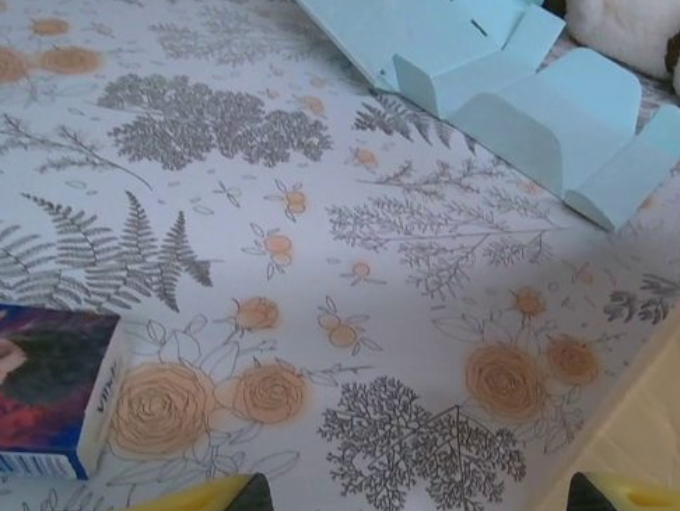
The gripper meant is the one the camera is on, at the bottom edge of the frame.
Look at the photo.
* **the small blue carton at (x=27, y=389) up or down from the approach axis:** down
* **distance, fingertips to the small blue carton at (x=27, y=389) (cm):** 14.1
